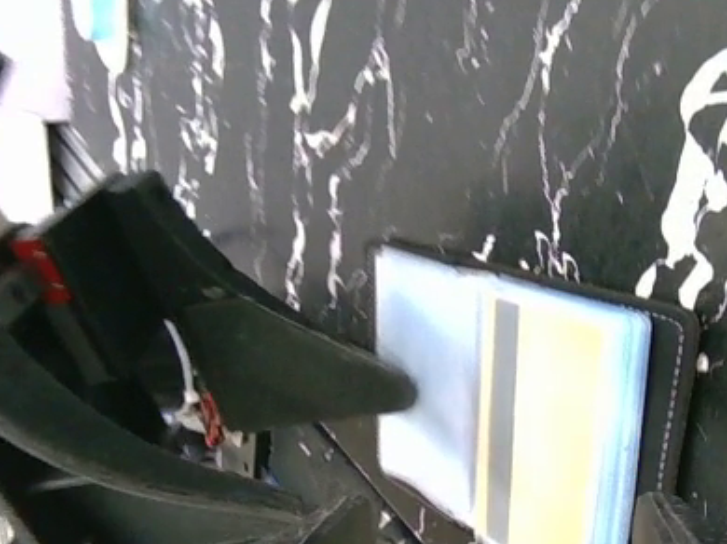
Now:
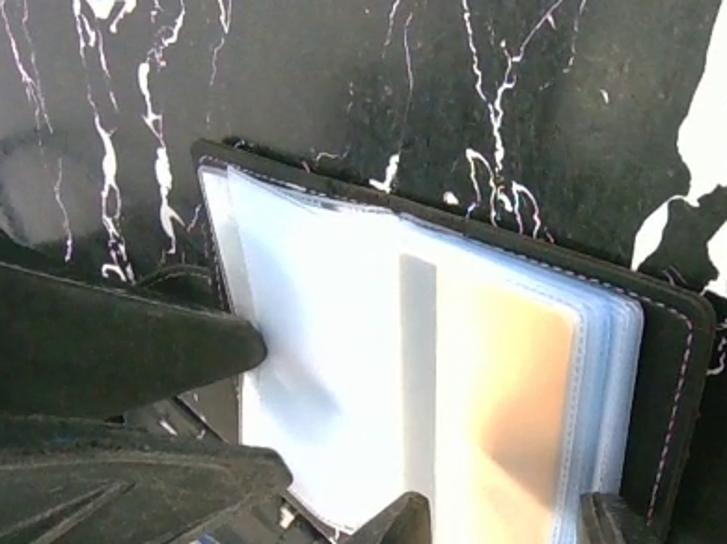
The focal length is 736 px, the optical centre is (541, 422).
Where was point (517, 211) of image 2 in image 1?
[565, 273]
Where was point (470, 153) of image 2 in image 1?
[538, 234]
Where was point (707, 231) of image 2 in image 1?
[678, 283]
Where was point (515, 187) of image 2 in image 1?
[564, 256]
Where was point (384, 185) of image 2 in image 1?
[483, 256]
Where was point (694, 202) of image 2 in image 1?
[671, 265]
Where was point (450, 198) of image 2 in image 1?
[524, 264]
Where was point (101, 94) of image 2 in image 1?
[302, 196]
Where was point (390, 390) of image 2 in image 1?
[471, 399]
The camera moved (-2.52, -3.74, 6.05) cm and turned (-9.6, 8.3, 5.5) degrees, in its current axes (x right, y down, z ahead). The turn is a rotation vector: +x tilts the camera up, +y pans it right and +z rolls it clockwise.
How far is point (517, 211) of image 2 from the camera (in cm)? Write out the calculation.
Same point in image 1: (565, 273)
Lens distortion: small
Without the rotation = (565, 273) rotated by (9.6, -8.3, -5.5) degrees = (435, 141)
Shift in x = 435 - 517 = -82 px
Pixels from centre = 435 - 541 = -106 px
Depth = (focal length · move right - pixels from centre · move ahead) / shift = (736 · (-2.52) - (-106) · 6.05) / (-82) = (-1854.72 - (-641.3)) / (-82) = -1213.42 / (-82) = 14.8 cm
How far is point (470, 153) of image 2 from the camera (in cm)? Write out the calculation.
Same point in image 1: (538, 234)
Lens distortion: small
Without the rotation = (538, 234) rotated by (9.6, -8.3, -5.5) degrees = (401, 98)
Shift in x = 401 - 470 = -69 px
Pixels from centre = 401 - 541 = -140 px
Depth = (focal length · move right - pixels from centre · move ahead) / shift = (736 · (-2.52) - (-140) · 6.05) / (-69) = (-1854.72 - (-847)) / (-69) = -1007.72 / (-69) = 14.6 cm
